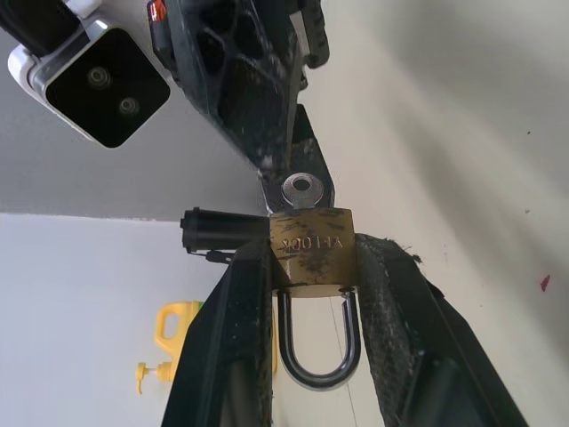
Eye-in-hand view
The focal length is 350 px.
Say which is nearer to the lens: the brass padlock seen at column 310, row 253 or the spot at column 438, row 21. brass padlock seen at column 310, row 253
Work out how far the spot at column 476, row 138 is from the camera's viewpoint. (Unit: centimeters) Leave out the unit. 16.9
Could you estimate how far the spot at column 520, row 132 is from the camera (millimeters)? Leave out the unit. 144
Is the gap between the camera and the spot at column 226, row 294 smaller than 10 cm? Yes.
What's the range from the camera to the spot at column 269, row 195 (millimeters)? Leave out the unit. 112
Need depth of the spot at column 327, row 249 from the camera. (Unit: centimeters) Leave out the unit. 9.3
